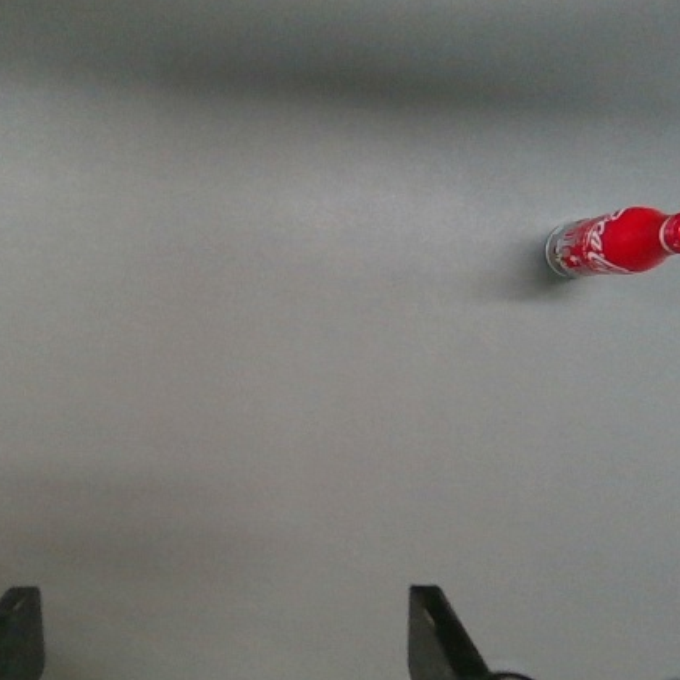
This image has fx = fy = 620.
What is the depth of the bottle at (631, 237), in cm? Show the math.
Physical size ≈ 5.0 cm
Endpoints: (624, 209), (639, 271)
Apparent size = sqrt((639 - 624)^2 + (271 - 209)^2) = 64 px
Depth = focal length * physical size / apparent size = 620 * 5.0 / 64 = 48.4 cm
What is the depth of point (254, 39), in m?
0.566
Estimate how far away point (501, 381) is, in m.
0.603
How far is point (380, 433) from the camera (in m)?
0.612
